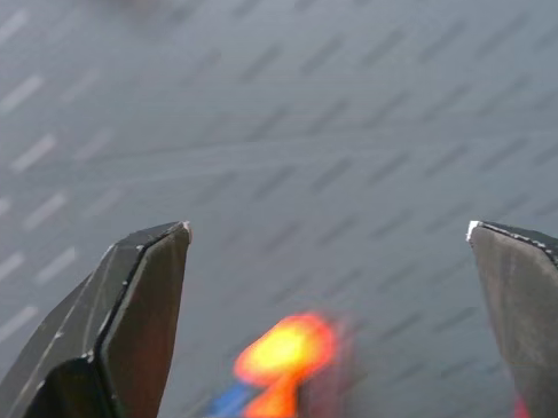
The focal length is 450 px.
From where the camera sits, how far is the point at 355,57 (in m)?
0.241

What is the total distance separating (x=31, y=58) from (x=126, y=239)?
0.661 ft

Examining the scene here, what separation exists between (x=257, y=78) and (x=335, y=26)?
0.050 m

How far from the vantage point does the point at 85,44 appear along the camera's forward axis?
0.237 metres

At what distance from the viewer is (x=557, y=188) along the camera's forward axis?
0.874 ft

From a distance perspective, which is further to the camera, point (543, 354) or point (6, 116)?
point (6, 116)

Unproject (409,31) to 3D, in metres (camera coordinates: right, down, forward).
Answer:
(0.070, -0.096, 0.238)

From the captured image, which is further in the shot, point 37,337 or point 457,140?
point 457,140

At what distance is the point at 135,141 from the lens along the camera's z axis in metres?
0.252

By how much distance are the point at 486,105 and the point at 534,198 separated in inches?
2.62

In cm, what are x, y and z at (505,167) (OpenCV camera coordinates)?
(13.4, -2.4, 26.1)

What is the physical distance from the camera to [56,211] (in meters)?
0.263

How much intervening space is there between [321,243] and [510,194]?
118mm

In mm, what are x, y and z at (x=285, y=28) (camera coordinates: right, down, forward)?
(4, -96, 236)

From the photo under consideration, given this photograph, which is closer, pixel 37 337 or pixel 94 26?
pixel 37 337

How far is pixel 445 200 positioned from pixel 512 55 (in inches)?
3.51

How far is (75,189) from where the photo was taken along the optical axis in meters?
0.260

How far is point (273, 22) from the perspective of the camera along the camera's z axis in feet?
0.771

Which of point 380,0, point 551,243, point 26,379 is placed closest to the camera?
point 26,379

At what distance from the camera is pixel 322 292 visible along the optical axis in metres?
0.271

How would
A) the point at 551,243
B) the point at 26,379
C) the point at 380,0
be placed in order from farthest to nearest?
1. the point at 380,0
2. the point at 551,243
3. the point at 26,379

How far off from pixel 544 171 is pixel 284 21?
0.176 m

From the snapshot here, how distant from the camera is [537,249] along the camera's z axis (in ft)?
0.264
